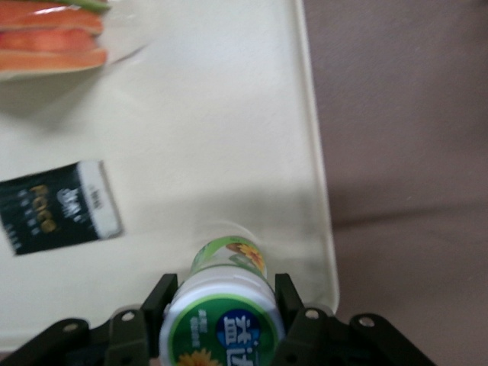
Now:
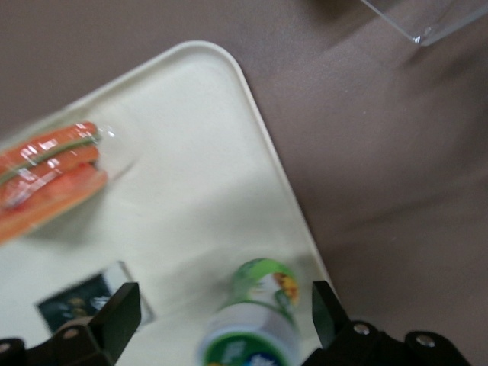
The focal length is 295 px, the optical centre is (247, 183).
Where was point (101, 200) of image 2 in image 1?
[93, 85]
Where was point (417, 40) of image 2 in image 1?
out of view
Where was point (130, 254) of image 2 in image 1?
[113, 155]
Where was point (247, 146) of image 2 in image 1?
[277, 57]
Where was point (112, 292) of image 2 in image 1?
[83, 187]
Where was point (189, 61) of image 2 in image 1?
out of view
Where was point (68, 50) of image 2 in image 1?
out of view
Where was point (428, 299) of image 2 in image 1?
[426, 272]
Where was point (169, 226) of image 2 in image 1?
[165, 131]
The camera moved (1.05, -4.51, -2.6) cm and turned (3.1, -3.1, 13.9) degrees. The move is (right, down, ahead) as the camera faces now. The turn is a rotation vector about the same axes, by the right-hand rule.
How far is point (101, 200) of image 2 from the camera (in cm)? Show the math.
Match in image 1: (93, 85)
Lens distortion: small
Corrected for the turn = (93, 85) rotated by (-3.1, 3.1, -13.9) degrees = (98, 141)
Shift in y = 141 - 200 = -59 px
Pixels from centre = 141 - 183 = -42 px
Depth = (focal length × move down - pixels from centre × move ahead) / shift = (295 × (-4.51) - (-42) × (-2.6)) / (-59) = (-1330.45 - 109.2) / (-59) = -1439.65 / (-59) = 24.4 cm
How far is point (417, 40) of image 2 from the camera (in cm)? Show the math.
Match in image 1: out of view, so can't triangulate
Depth ≈ 18.2 cm
